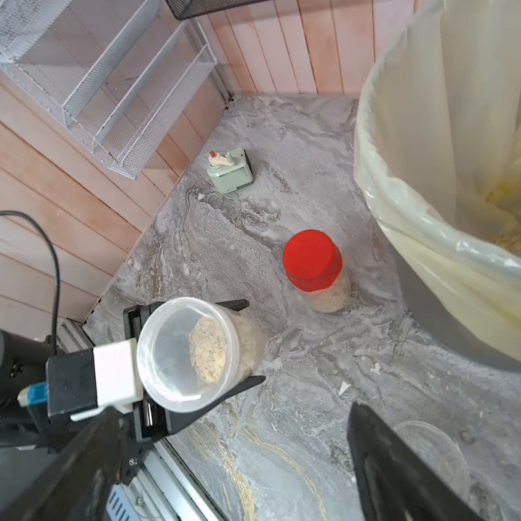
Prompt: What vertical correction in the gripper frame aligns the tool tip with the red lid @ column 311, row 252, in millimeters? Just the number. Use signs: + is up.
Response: -67

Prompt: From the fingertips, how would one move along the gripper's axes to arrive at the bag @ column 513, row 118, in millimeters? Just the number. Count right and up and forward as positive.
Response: [256, 75, 237]

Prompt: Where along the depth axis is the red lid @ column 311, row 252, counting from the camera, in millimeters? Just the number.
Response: 357

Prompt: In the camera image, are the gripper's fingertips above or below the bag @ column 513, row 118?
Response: below

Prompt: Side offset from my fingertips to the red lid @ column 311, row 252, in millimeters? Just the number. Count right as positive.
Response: 87

